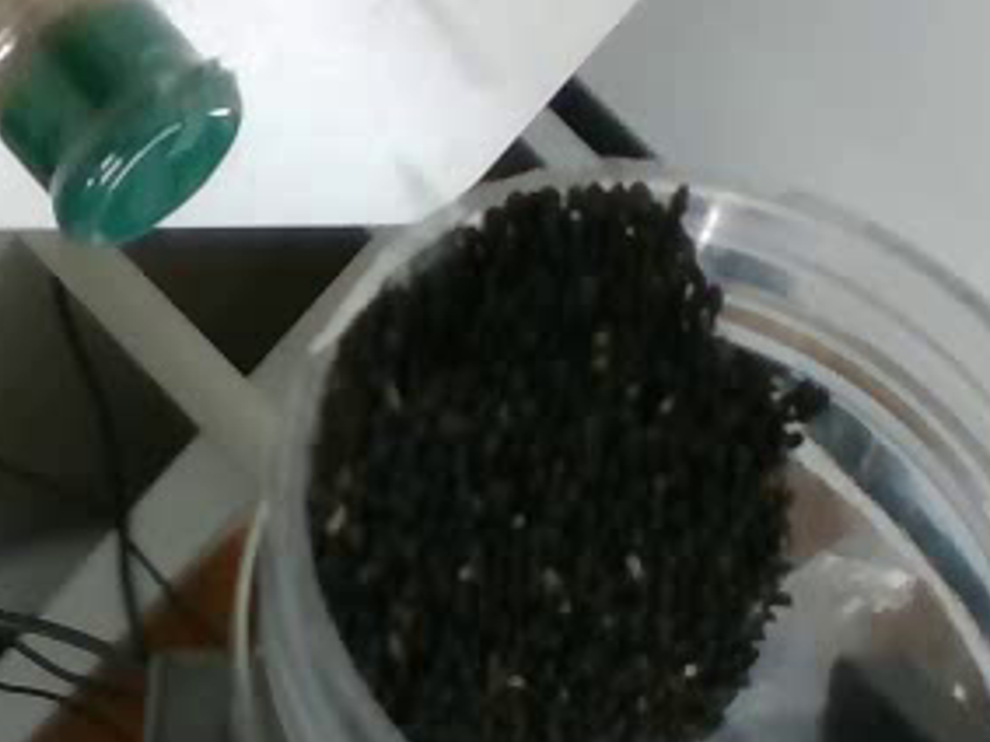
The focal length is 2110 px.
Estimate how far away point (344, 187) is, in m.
0.712
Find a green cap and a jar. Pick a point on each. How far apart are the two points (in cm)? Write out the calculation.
Green cap: pixel (117, 117), depth ≈ 32.7 cm
Jar: pixel (33, 12), depth ≈ 33.3 cm
Offset in the image plane ≈ 2.2 cm
Depth offset = 33.3 - 32.7 = 0.6 cm
Straight-line distance = sqrt(offset in the image plane^2 + depth offset^2) = sqrt(2.2^2 + 0.6^2) = 2.3 cm
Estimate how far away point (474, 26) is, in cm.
67.6
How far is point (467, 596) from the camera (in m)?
0.179
